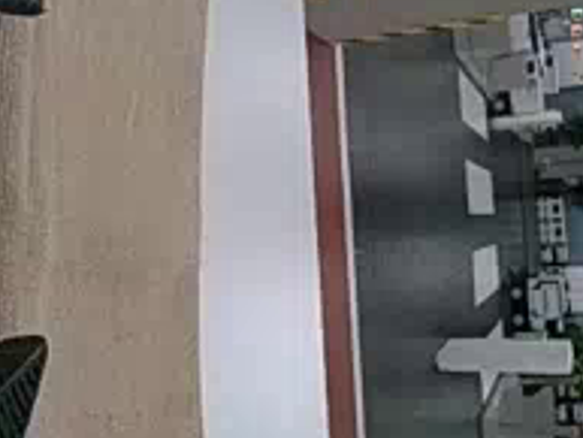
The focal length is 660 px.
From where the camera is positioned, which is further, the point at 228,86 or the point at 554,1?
the point at 554,1

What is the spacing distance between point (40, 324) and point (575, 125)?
12915 mm

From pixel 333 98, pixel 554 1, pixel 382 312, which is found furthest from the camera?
pixel 382 312

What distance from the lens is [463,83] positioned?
6878mm

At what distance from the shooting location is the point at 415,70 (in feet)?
15.849

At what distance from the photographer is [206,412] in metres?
0.442

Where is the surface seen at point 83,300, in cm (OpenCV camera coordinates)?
(-10.1, 3.9, 32.2)

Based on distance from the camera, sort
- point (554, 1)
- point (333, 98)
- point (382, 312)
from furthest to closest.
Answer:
point (382, 312) > point (333, 98) > point (554, 1)

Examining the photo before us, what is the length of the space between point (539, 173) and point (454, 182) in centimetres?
711.3

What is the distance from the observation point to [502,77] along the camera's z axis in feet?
26.141

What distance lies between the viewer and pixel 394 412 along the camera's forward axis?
375.7 centimetres

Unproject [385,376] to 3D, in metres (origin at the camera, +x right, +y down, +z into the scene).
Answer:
(0.513, 0.854, 3.650)

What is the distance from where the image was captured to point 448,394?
5009 millimetres

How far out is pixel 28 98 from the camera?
293 millimetres

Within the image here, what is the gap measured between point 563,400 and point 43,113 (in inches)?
345.37

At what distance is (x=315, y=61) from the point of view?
9.514ft

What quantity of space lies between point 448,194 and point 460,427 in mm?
1880

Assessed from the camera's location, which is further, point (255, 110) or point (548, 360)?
point (548, 360)

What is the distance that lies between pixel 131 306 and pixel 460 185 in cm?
601.7

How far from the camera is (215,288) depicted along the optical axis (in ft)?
1.501

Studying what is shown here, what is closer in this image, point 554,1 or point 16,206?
point 16,206

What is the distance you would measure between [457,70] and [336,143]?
12.914ft

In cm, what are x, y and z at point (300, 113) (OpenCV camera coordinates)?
(0.8, -9.9, 60.3)
